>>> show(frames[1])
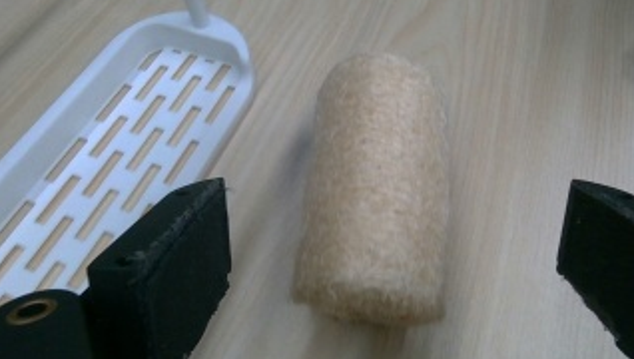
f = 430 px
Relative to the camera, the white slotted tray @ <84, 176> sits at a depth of 18.4 cm.
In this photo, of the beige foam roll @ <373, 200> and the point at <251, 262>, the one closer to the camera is the beige foam roll @ <373, 200>.
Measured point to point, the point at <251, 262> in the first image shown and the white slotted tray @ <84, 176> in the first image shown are 8.0 cm apart.
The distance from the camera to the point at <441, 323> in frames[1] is 14.7 cm.
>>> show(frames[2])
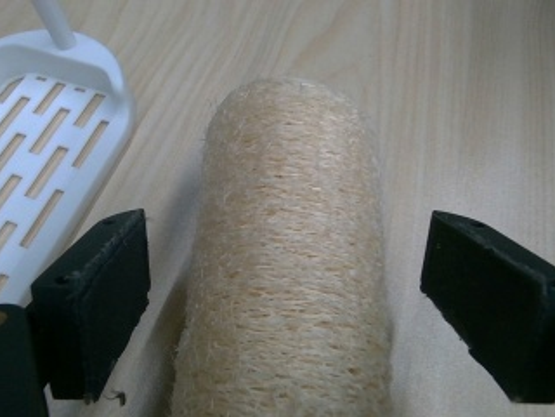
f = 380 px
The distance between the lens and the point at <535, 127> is 15.5 cm.
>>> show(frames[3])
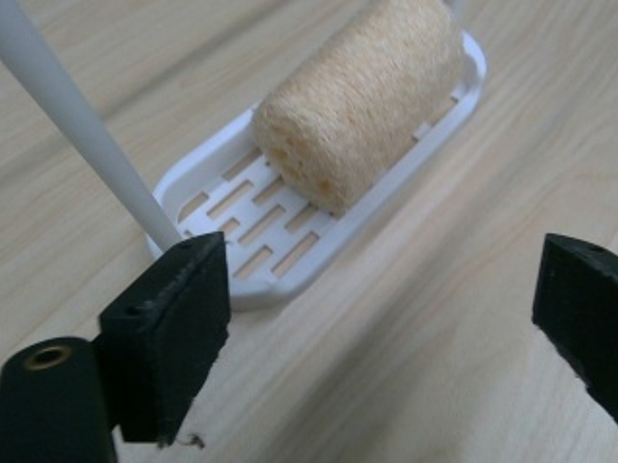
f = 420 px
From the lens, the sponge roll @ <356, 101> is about 13.6 cm away.
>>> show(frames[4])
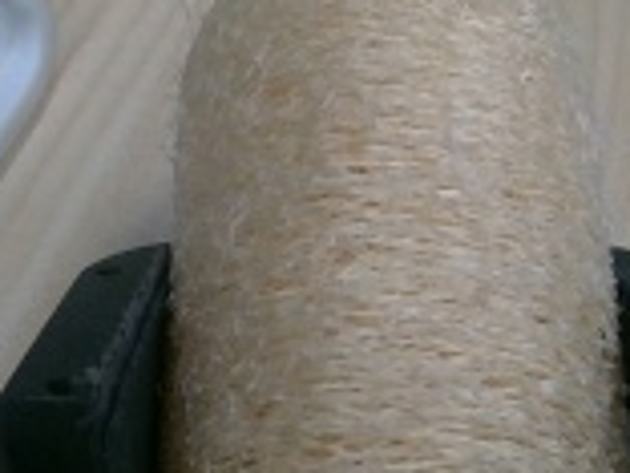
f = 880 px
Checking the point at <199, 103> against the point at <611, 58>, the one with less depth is the point at <199, 103>.
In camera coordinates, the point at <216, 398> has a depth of 6.7 cm.
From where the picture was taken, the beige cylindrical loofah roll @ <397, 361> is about 6.3 cm away.
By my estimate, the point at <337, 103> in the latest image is 7.1 cm from the camera.
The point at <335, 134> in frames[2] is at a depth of 8.7 cm.
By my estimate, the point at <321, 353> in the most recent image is 6.3 cm from the camera.
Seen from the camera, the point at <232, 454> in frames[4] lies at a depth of 6.4 cm.
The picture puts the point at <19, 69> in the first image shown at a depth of 21.8 cm.
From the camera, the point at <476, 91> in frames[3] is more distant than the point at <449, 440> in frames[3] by 5.9 cm.
